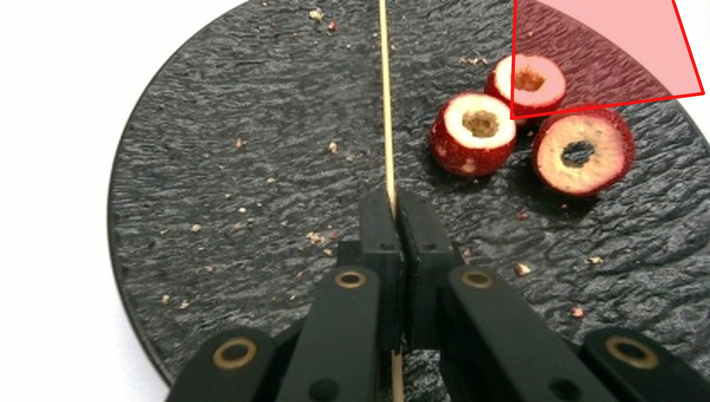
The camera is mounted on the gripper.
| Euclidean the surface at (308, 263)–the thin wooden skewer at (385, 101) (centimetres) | 6.1 |
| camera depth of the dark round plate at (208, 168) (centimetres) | 12.4 |
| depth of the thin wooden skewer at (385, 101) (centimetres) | 12.5 |
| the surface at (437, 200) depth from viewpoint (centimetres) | 13.2 |
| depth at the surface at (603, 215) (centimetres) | 13.0 |
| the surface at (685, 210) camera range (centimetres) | 12.5 |
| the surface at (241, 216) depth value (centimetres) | 11.9 |
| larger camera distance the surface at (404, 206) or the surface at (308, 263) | surface at (308, 263) |
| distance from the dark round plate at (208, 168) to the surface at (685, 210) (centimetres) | 16.5 |
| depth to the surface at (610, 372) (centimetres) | 5.2 |
